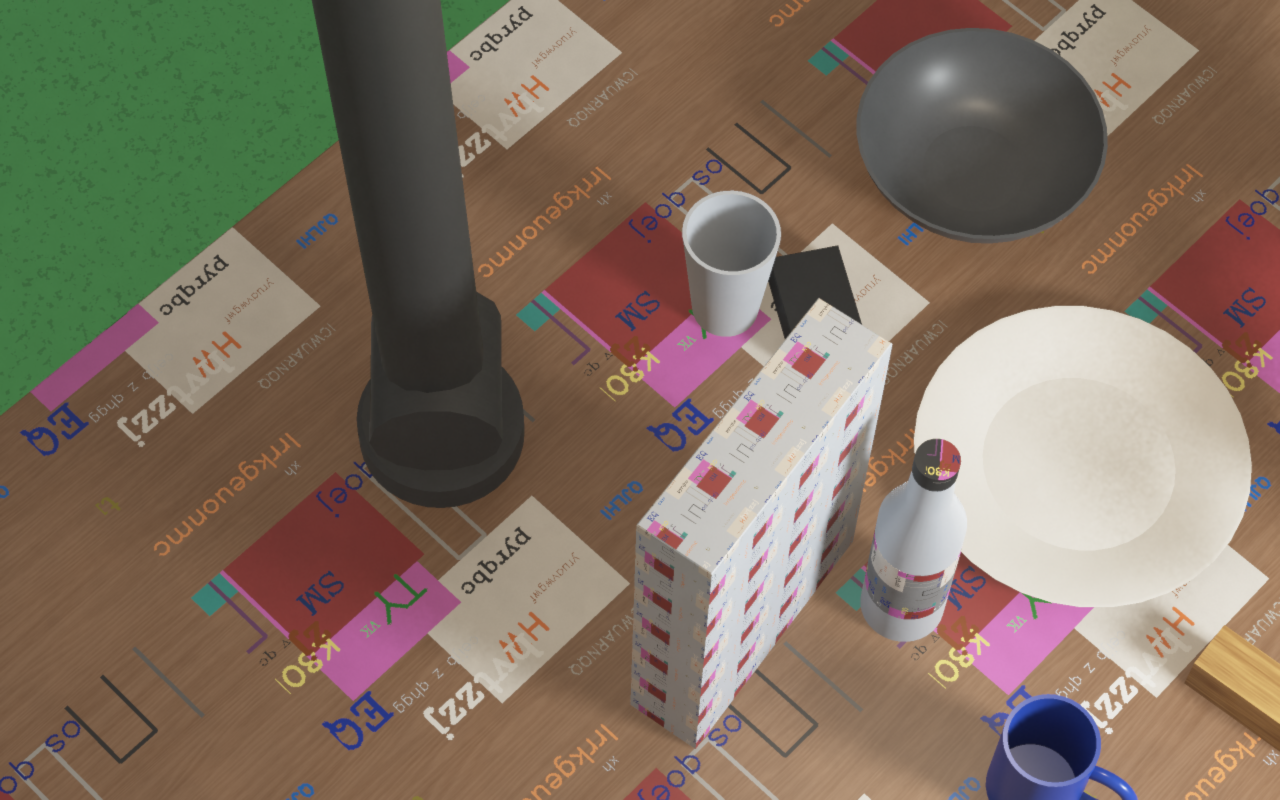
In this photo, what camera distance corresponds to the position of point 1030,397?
2046 mm

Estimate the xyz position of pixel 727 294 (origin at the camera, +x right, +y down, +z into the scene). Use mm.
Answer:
(64, -77, 2000)

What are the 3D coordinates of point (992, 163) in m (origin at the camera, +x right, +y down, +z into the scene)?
(0.274, -0.184, 2.141)

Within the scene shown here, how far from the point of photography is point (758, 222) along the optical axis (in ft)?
6.61

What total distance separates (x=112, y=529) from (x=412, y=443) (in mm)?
239

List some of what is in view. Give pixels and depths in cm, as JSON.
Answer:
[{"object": "cup", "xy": [729, 246], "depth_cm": 205.3}, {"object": "bowl", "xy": [981, 135], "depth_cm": 215.3}]

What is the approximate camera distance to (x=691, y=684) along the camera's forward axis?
5.977 ft

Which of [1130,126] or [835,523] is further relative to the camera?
[1130,126]

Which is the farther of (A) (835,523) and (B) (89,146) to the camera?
(B) (89,146)

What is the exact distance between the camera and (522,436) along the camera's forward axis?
78.98 inches

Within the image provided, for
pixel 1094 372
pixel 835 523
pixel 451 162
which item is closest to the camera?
pixel 451 162

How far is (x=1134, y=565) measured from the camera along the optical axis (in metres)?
1.98

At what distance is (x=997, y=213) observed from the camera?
2.12 metres

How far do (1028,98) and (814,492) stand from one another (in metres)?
0.51

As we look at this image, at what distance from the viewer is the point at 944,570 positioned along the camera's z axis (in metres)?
1.86

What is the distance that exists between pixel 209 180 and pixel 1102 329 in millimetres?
1317

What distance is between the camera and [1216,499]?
6.553 feet

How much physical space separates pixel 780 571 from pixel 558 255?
15.26 inches
